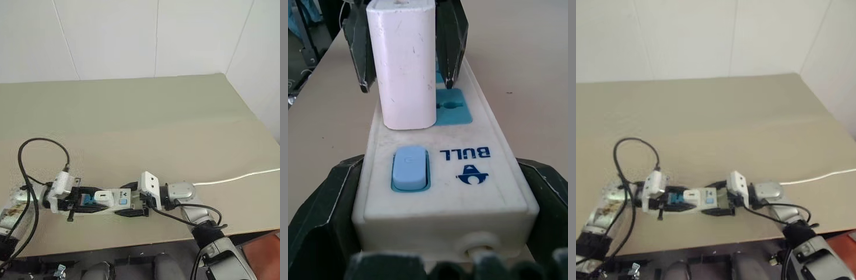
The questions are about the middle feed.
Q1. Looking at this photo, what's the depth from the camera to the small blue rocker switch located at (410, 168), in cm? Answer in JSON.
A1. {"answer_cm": 7.4}

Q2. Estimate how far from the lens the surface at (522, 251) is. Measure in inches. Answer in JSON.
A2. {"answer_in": 3.3}

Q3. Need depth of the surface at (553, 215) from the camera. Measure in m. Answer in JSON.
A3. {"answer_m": 0.064}

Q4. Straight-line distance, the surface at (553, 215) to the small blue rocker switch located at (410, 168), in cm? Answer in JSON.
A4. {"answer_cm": 4.3}

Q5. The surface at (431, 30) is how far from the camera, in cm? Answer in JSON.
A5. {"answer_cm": 8.0}

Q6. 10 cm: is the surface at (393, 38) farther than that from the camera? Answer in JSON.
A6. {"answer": false}

